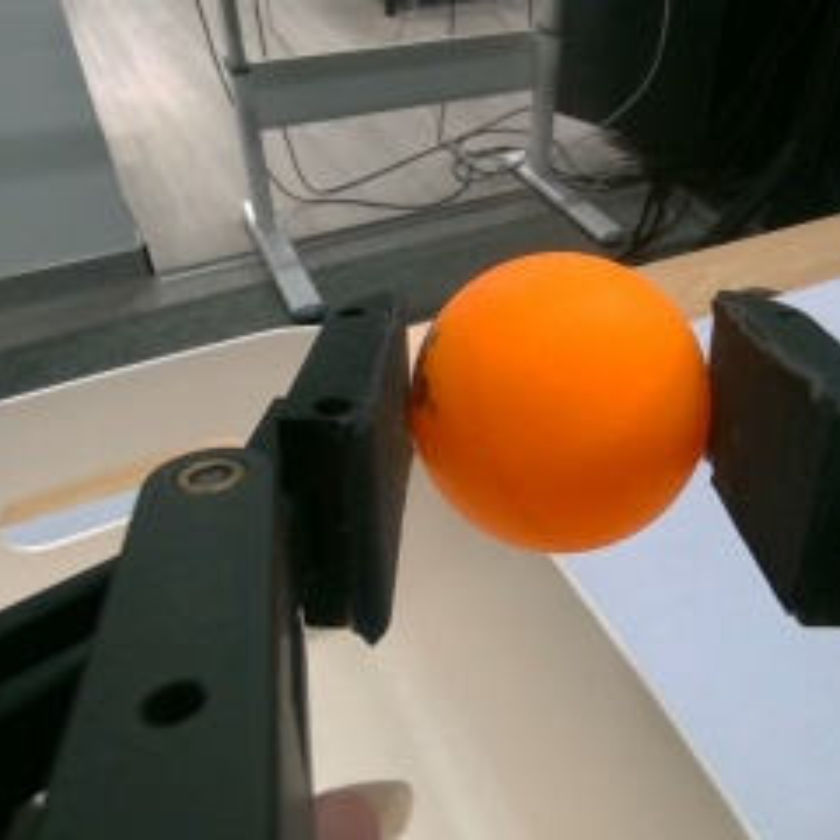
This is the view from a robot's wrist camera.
The breadth of the orange ball is about 0.04 meters.
Along the camera's viewing axis, the orange ball is 0.10 meters out.
